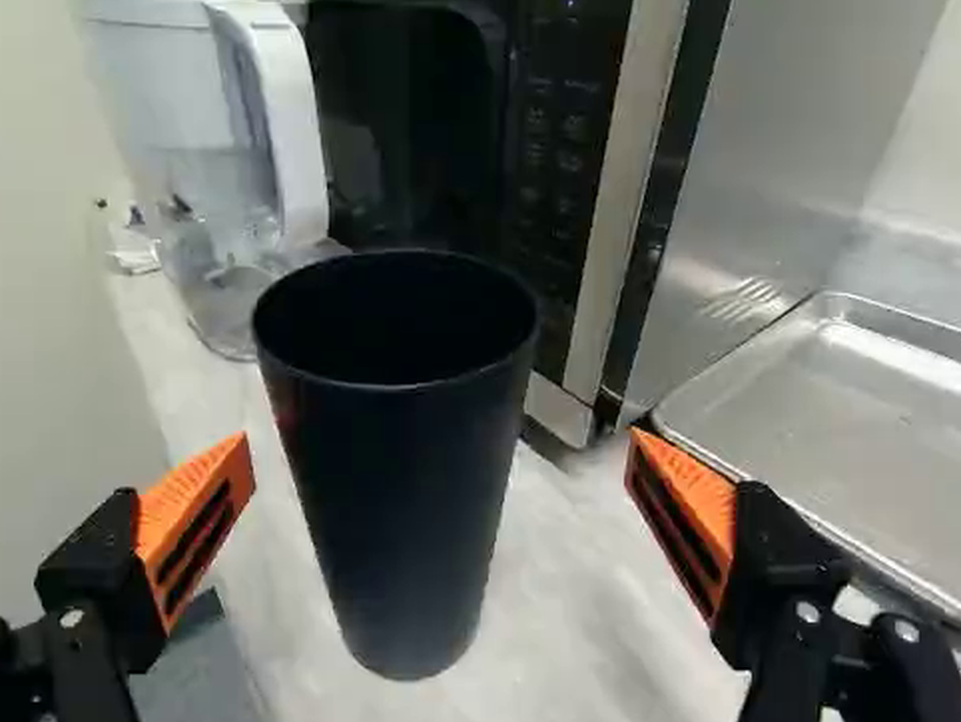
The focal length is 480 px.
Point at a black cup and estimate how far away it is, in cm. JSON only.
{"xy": [401, 489], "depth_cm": 13.4}
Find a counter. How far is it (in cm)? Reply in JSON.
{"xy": [565, 709], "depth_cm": 19.9}
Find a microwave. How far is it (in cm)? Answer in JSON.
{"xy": [595, 120], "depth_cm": 20.2}
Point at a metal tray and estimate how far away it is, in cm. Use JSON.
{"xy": [906, 411], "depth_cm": 35.2}
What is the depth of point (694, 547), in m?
0.132
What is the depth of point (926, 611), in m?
0.227
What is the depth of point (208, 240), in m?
0.348
